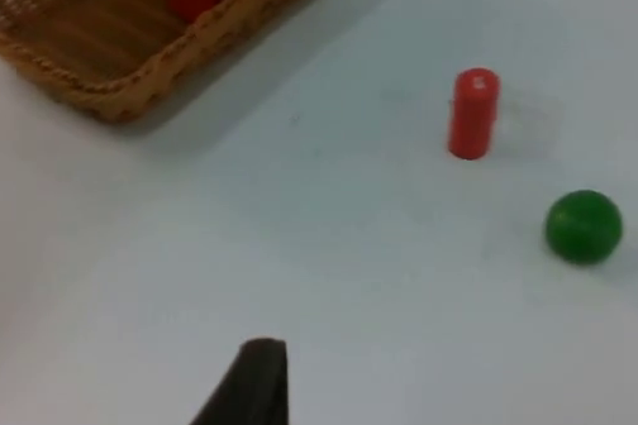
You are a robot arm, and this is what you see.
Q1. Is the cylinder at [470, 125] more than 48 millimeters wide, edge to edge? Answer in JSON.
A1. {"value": false}

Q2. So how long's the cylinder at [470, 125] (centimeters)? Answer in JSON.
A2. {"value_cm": 6.4}

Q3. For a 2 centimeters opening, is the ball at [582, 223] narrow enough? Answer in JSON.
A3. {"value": false}

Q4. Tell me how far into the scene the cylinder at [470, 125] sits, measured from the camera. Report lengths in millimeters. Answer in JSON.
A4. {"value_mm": 500}

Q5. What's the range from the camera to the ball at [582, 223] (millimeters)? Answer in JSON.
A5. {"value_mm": 443}

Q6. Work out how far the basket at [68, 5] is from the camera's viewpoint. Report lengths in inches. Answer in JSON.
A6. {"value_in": 24.8}

